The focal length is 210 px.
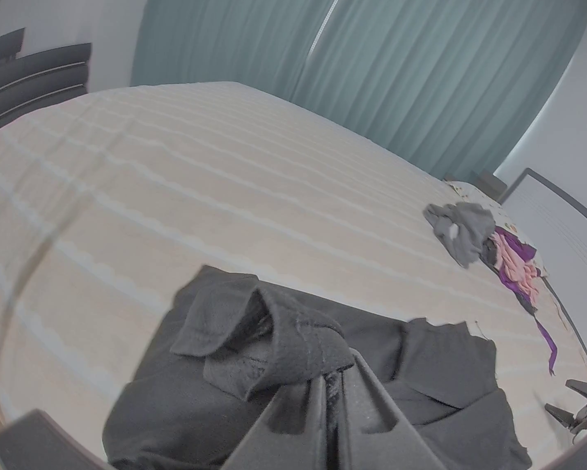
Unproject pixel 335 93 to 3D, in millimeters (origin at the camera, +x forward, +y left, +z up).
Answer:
(1297, -259, 981)

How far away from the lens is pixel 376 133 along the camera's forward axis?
4.525 ft

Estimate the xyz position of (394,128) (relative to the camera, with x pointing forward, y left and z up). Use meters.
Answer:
(1.320, -0.696, 0.777)

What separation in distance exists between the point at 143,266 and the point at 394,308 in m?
0.29

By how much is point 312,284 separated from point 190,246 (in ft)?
0.46

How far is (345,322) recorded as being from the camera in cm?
19.0

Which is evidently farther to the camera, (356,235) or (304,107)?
(304,107)

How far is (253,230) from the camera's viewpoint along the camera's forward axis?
269 millimetres

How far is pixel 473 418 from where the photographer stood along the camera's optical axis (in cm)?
12.1

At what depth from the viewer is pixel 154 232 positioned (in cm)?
21.8

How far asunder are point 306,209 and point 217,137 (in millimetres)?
274

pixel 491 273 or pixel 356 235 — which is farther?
pixel 491 273

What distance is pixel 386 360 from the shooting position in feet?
0.56

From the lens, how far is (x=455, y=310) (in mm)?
273

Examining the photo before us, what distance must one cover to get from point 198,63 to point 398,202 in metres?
1.83

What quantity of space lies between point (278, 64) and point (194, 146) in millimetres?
1348

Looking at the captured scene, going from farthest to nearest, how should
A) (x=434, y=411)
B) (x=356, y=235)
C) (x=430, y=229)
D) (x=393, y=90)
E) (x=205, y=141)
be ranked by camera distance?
1. (x=393, y=90)
2. (x=430, y=229)
3. (x=205, y=141)
4. (x=356, y=235)
5. (x=434, y=411)

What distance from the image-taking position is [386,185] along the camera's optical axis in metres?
0.60

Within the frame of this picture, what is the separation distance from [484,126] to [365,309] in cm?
178.8

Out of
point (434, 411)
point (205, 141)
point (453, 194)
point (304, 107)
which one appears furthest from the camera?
point (304, 107)

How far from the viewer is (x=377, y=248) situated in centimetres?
33.0

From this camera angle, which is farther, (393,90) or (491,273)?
(393,90)

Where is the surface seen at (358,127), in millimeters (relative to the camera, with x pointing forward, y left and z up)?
(1395, -445, 779)
